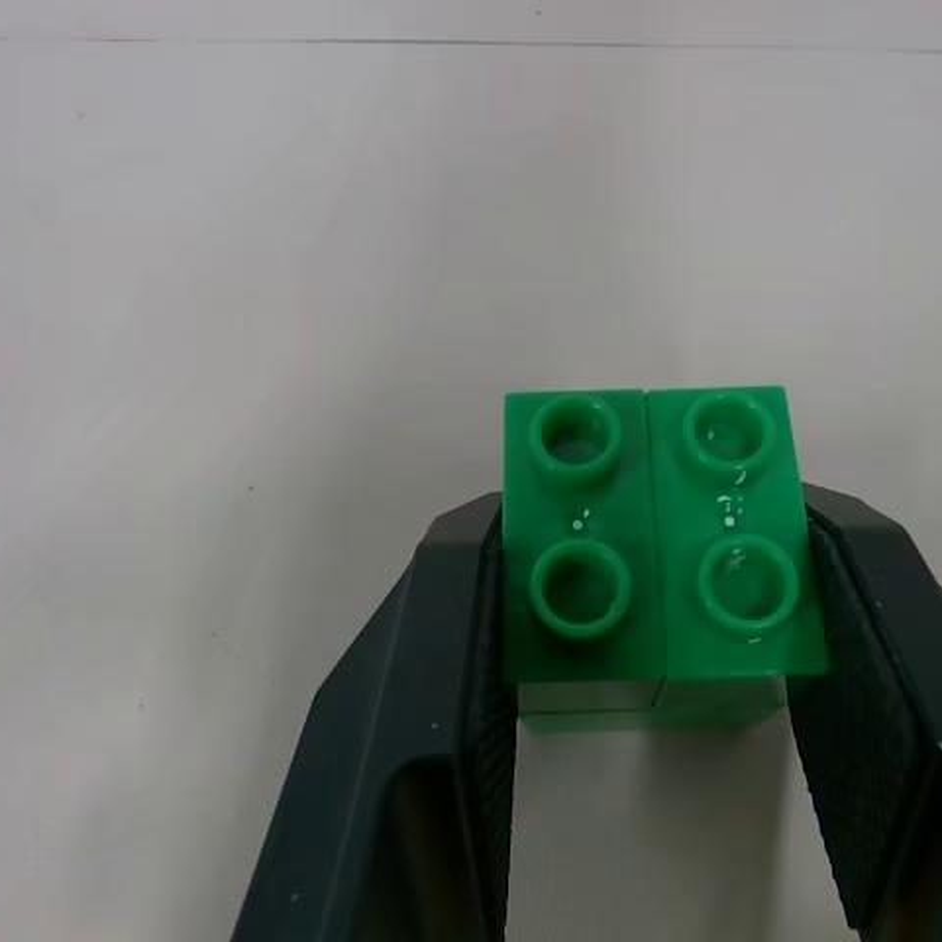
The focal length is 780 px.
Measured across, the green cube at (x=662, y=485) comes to 0.032 m.
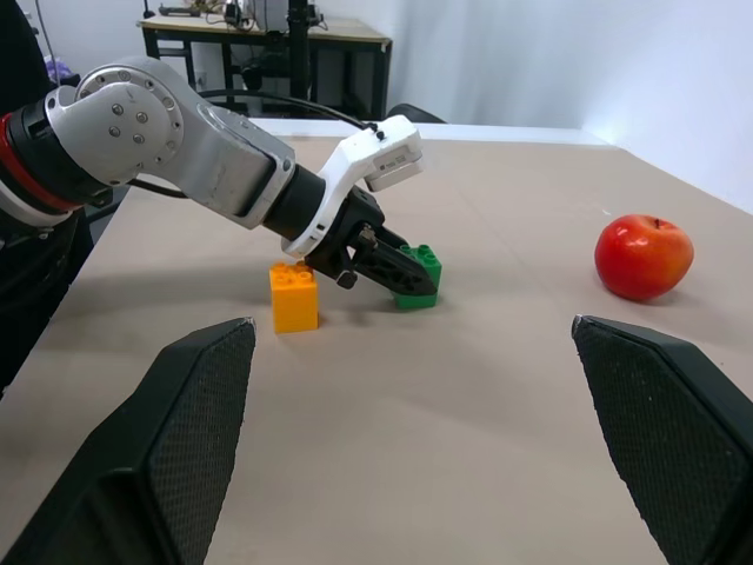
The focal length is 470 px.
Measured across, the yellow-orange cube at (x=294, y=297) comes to 0.031 m.
